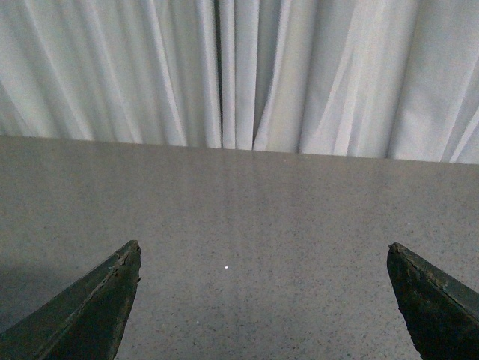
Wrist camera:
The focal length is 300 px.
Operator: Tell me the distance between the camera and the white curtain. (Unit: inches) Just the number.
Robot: 21.6
